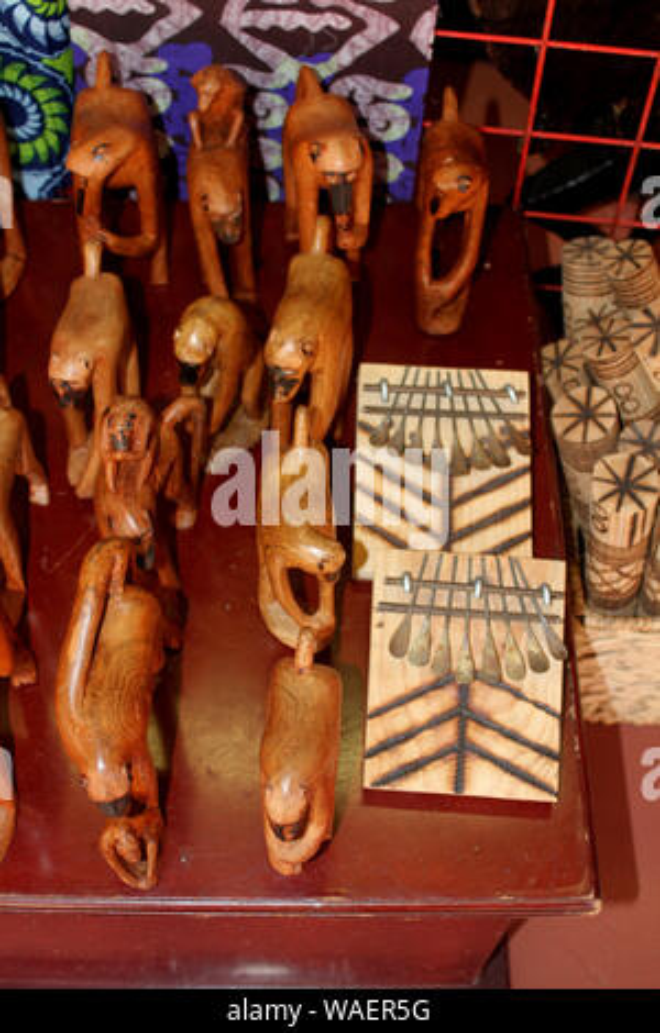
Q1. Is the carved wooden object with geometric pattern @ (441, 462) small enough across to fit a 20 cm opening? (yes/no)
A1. Yes

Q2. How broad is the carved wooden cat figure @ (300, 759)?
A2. My estimate is 3.8 cm.

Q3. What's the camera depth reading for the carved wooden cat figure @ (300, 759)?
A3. Roughly 86.1 cm from the viewpoint.

